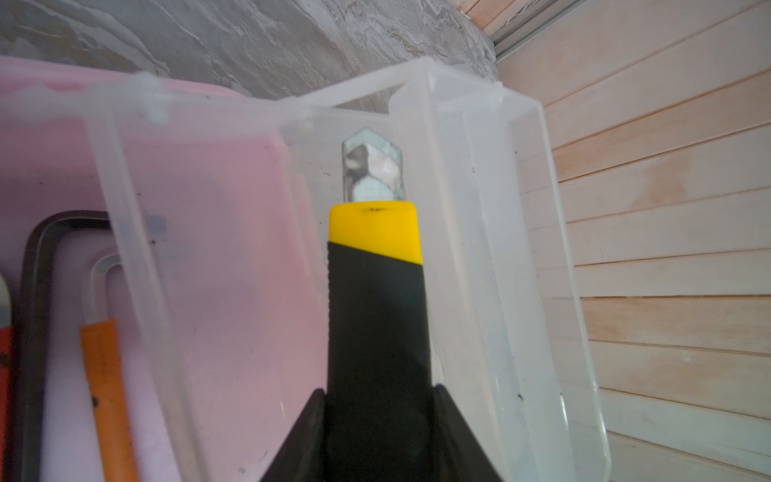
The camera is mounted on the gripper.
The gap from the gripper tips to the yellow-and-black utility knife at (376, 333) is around 3.1 cm.
